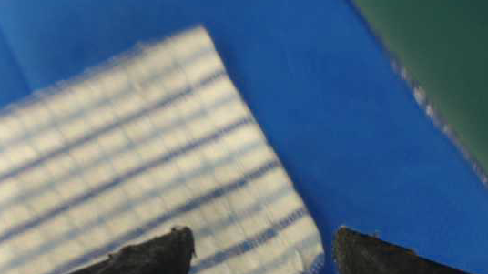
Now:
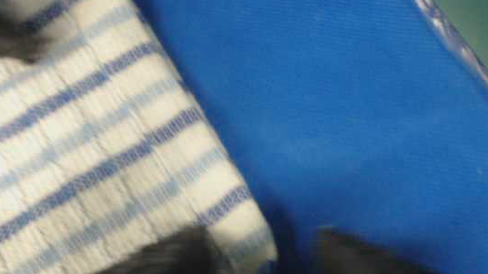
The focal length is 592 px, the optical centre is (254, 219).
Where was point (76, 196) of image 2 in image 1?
[197, 206]
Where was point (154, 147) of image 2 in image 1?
[248, 181]
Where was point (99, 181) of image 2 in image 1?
[213, 199]
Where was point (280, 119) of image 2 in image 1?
[327, 169]
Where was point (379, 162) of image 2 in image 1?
[389, 200]
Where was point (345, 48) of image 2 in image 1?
[370, 128]
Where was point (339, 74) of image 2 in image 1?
[365, 144]
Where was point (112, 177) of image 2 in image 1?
[220, 197]
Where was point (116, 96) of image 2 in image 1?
[225, 147]
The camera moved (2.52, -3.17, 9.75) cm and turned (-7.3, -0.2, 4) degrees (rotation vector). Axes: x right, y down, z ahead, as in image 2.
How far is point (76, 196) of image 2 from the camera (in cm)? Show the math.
In image 1: (197, 206)
Lens distortion: small
With the camera's turn undone = (197, 206) rotated by (7.3, 0.2, -4) degrees = (195, 134)
Disparity in x = 195 - 76 = 119 px
Pixels from centre = 195 - 254 = -59 px
Depth = (focal length × move right - pixels from centre × move ahead) / disparity = (592 × 2.52 - (-59) × 9.75) / 119 = (1491.84 - (-575.25)) / 119 = 2067.09 / 119 = 17.4 cm
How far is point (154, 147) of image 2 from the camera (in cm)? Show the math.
In image 1: (248, 181)
Lens distortion: small
With the camera's turn undone = (248, 181) rotated by (7.3, 0.2, -4) degrees = (245, 105)
Disparity in x = 245 - 154 = 91 px
Pixels from centre = 245 - 254 = -9 px
Depth = (focal length × move right - pixels from centre × move ahead) / disparity = (592 × 2.52 - (-9) × 9.75) / 91 = (1491.84 - (-87.75)) / 91 = 1579.59 / 91 = 17.4 cm
